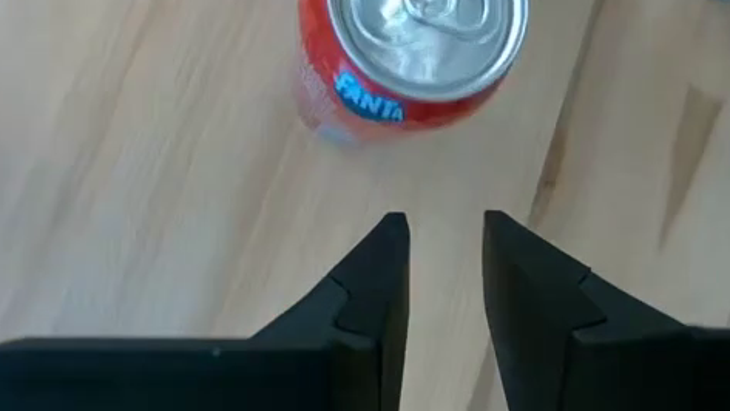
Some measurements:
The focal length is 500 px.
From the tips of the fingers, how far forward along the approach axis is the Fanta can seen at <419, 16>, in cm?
3.2 centimeters
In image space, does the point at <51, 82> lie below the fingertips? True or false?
False
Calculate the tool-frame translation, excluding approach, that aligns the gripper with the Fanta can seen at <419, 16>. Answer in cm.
Left 0.5 centimeters, up 4.4 centimeters
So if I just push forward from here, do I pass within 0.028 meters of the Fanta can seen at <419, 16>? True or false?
False
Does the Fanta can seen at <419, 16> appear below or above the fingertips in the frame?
Above
